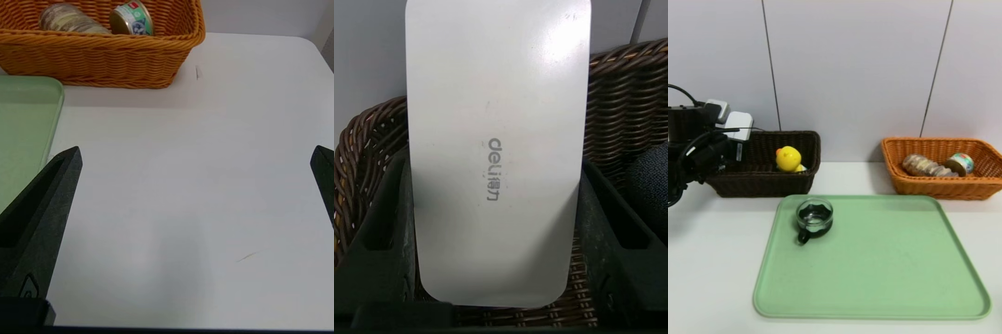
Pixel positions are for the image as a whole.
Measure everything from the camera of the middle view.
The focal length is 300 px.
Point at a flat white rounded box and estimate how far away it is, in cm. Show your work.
Pixel: (495, 92)
Opposite edges: (410, 154), (581, 154)
Size in pixels = 581 − 410 = 171 px
Real size ≈ 5.7 cm
Distance = focal length × real size ÷ size in pixels = 300 × 5.7 ÷ 171 = 10.0 cm
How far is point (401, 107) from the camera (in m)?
0.191
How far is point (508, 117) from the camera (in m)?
0.097
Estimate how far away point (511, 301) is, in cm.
11.6
